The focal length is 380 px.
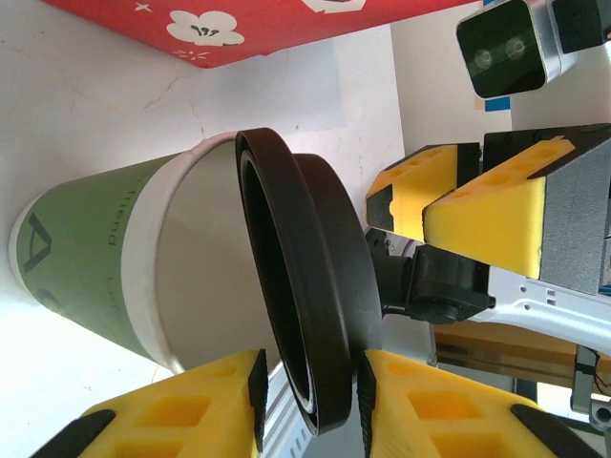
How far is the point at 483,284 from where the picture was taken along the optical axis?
38.7 cm

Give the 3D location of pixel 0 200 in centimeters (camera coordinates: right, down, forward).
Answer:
(-12.7, -1.2, 15.4)

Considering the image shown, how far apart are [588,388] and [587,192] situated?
0.780 m

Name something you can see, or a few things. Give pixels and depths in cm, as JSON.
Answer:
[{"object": "olive-green paper cup", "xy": [86, 258], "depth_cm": 10.7}]

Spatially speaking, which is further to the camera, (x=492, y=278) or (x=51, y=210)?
(x=492, y=278)

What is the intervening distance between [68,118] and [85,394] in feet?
0.446

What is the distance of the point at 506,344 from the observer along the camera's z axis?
104.4cm

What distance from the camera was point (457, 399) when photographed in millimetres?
69

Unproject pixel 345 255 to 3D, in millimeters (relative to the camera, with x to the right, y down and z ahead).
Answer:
(9, 6, 83)

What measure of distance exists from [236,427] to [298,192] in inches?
1.85

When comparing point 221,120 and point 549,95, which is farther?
point 221,120

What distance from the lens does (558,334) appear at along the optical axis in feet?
1.266

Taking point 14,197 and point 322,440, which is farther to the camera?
point 322,440

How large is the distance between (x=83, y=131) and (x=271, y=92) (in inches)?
6.60

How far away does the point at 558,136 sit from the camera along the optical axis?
0.152 metres

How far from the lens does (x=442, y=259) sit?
1.318 feet

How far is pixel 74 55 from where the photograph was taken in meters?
0.178

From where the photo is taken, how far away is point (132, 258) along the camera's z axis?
9.2 centimetres
